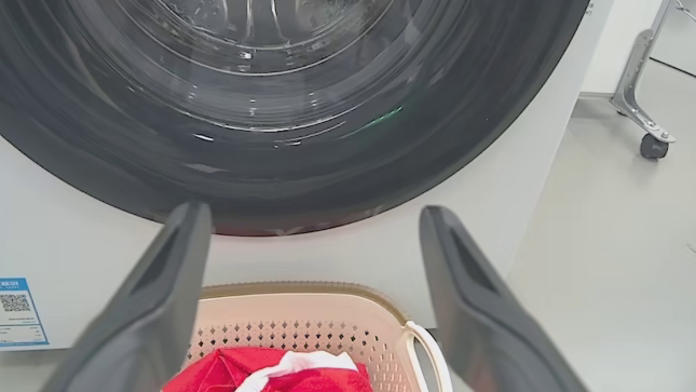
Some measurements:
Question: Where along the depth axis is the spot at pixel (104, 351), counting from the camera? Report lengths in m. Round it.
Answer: It's about 0.07m away.

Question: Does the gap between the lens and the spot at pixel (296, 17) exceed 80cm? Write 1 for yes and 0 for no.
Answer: 0

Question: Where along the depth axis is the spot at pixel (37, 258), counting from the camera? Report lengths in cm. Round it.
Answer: It's 48cm away.

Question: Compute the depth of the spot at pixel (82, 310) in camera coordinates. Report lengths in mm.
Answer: I'd say 530mm.

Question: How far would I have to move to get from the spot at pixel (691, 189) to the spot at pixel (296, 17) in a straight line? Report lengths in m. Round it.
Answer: About 0.95m apart.

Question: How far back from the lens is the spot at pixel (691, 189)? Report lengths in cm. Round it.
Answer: Close to 104cm.

